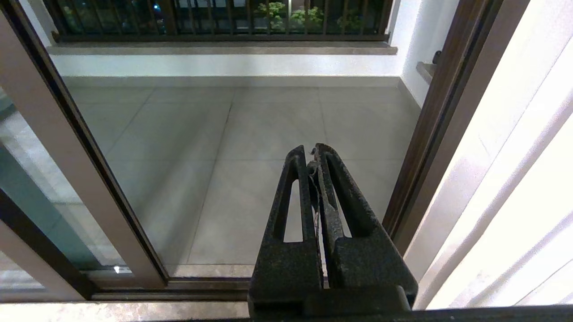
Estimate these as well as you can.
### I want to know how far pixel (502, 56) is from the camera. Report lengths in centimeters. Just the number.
37.3

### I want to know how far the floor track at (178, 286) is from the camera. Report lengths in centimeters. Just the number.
101.2

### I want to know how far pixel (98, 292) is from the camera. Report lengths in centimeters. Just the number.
103.4

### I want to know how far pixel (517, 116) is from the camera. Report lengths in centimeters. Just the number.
36.7

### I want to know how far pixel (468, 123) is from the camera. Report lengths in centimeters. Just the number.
44.2

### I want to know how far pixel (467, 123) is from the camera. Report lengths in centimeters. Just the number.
44.3

